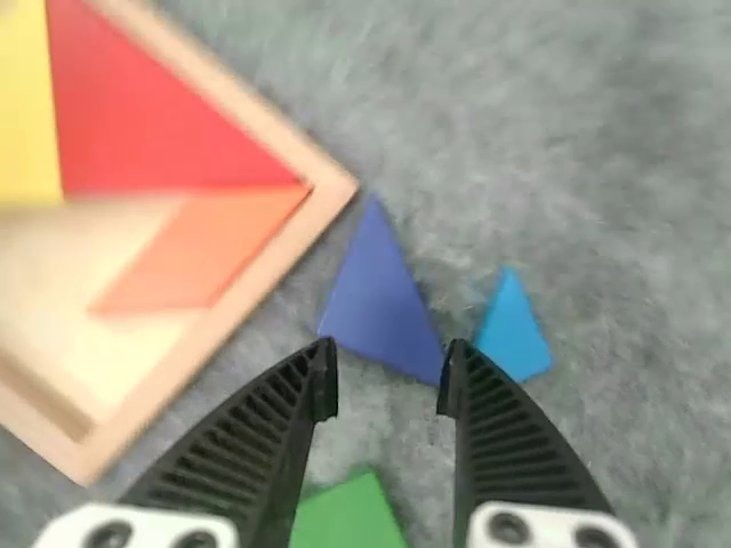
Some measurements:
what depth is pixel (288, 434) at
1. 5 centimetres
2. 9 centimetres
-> 2
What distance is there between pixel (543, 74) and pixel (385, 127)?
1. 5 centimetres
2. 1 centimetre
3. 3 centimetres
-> 1
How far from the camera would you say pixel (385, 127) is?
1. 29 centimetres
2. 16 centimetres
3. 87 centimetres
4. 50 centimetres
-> 2
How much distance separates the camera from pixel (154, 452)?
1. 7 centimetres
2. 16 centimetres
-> 2
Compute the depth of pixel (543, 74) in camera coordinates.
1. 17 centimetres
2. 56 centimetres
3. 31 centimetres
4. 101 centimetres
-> 1
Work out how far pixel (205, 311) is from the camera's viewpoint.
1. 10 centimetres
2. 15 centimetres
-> 2
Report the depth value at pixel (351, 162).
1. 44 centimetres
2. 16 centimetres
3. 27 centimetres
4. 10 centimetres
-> 2
